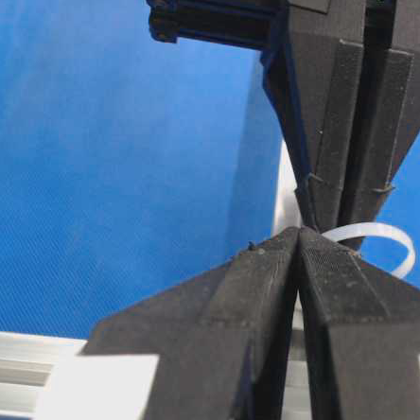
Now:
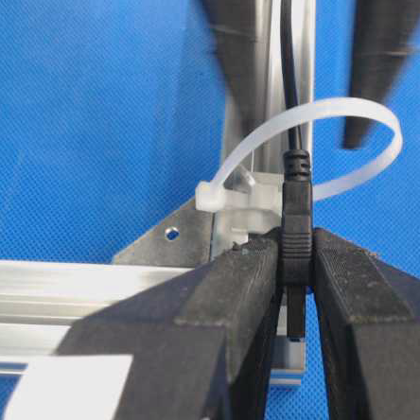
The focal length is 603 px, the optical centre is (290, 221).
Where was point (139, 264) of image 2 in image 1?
hidden
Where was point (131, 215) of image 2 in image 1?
hidden
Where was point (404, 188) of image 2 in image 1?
hidden
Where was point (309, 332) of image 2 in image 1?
hidden
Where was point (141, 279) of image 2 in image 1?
hidden
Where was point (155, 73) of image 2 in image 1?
[211, 200]
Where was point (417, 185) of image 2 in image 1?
out of view
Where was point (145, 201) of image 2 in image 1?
hidden
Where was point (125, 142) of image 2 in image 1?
[184, 254]
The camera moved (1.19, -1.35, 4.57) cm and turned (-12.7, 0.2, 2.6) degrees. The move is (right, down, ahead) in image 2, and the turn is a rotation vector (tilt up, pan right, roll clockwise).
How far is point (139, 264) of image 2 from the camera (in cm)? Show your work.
In image 1: hidden, so can't triangulate
Estimated depth ≈ 17.7 cm
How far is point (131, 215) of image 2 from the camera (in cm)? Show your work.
In image 1: hidden, so can't triangulate
Estimated depth ≈ 20.9 cm
